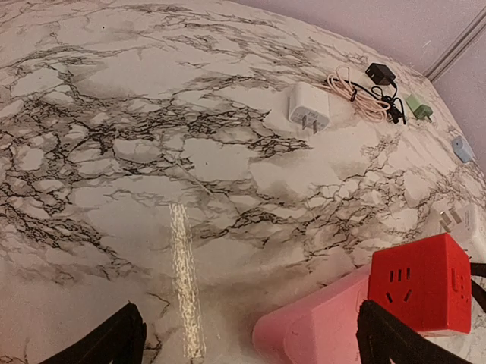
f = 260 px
Q1. Suppose the picture is spun 180°: on which side of the green plug does the pink power strip land, right or left?
A) left
B) right
A1. B

Q2. If I crop a thin strip at a time from the left side, which of the green plug or the white square socket adapter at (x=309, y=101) stays in the picture longer?
A) the white square socket adapter
B) the green plug
A2. B

Q3. Suppose the image is rotated 180 degrees. Which of the green plug or the pink power strip would end up nearer the top edge?
A) the pink power strip
B) the green plug
A3. A

Q4. Sorting by position in the frame with the highest in the image listed first, which of the white square socket adapter or the red cube socket comes first?
A) the white square socket adapter
B) the red cube socket
A4. A

Q5. If a cover slid in from the right edge of the image, would the white square socket adapter be hidden before or after the red cube socket?
A) before
B) after
A5. B

Q6. Taking the top-left corner as the origin, which would have the maximum y pixel coordinate, the red cube socket or the white square socket adapter?
A) the red cube socket
B) the white square socket adapter
A6. A

